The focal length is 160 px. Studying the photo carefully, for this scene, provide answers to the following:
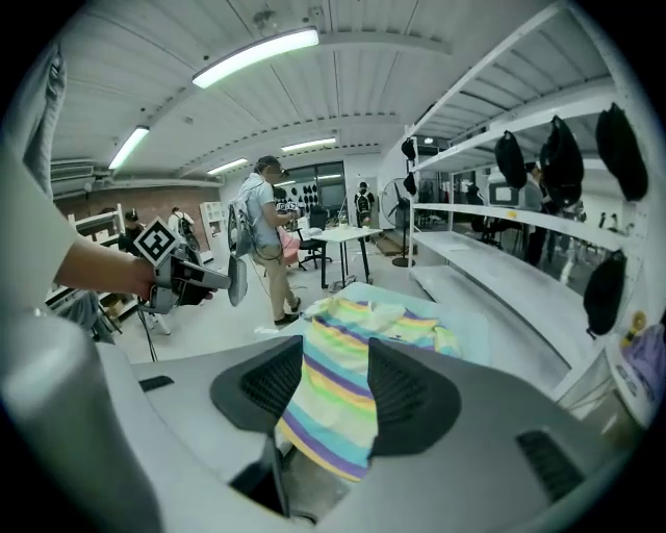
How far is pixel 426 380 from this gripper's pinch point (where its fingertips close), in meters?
0.070

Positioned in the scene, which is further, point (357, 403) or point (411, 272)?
point (411, 272)

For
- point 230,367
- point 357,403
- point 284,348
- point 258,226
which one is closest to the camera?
point 230,367

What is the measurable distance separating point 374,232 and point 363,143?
152.11 inches

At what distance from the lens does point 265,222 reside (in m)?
1.179

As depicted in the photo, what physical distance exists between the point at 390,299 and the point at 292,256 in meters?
2.125

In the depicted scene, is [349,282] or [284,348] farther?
[349,282]

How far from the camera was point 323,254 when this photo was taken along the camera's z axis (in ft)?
6.362

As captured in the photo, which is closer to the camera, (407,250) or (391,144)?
(407,250)

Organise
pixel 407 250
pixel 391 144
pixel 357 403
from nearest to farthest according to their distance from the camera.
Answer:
pixel 357 403, pixel 407 250, pixel 391 144

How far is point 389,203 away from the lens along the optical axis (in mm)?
4380

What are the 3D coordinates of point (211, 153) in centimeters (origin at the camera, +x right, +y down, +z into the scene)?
(-286.3, -254.8, 265.6)

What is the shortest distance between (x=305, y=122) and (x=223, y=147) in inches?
76.73

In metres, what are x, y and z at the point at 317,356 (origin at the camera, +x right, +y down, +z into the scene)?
(-0.047, 0.263, 0.402)

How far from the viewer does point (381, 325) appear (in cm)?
49.8

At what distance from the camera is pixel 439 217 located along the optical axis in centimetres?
471.0

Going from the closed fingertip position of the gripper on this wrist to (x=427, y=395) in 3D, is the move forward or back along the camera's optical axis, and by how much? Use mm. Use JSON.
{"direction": "back", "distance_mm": 54}

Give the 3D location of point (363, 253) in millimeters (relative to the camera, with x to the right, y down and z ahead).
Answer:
(351, -114, 1880)

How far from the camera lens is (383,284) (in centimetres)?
205.2

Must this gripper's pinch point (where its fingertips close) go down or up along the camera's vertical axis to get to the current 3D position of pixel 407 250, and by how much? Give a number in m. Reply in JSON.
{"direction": "up", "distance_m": 0.305}

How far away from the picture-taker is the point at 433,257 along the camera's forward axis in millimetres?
2426

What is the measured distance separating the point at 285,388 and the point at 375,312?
530 millimetres

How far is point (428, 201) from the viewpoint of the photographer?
4466mm

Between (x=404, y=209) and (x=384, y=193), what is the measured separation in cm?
239.8

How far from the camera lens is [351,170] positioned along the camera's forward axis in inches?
172.54

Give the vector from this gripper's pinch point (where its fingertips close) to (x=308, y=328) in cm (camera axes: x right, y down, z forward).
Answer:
(-8.3, 17.2, 40.5)

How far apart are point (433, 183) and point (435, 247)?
14.610ft
